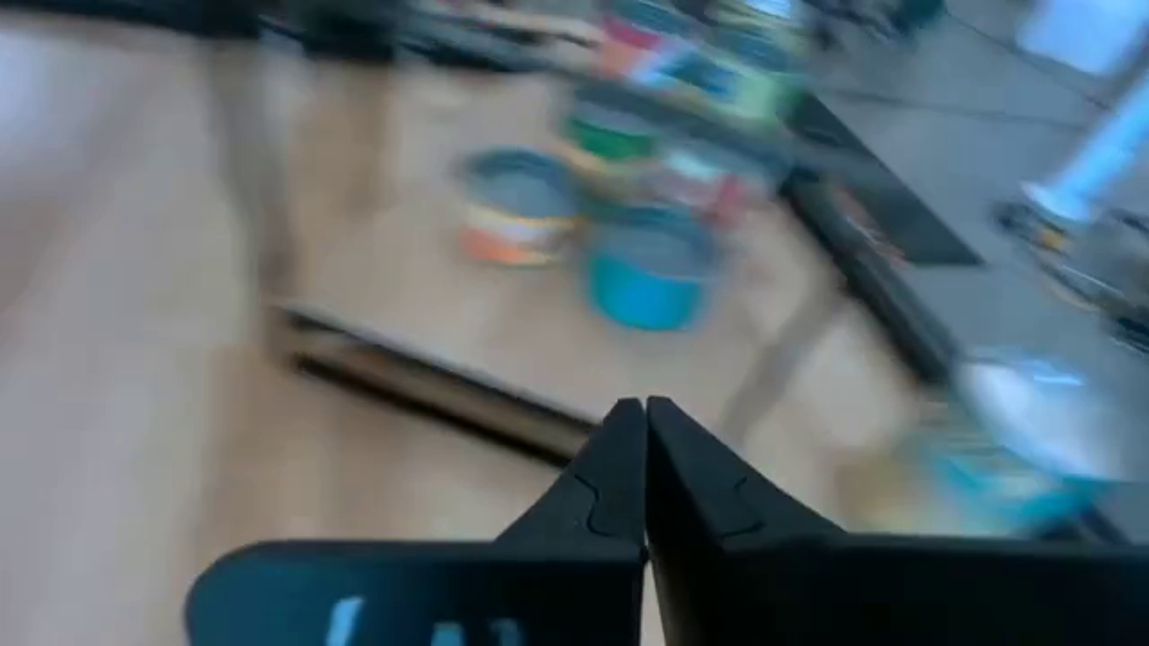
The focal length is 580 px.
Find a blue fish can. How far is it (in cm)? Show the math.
Pixel: (652, 253)
Edge pixels: (589, 267), (717, 267)
Apparent size = 717 − 589 = 128 px
Real size ≈ 6.3 cm
Distance = focal length × real size / apparent size = 580 × 6.3 / 128 = 28.5 cm
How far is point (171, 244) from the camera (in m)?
0.323
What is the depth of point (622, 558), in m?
0.034
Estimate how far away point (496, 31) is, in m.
0.595
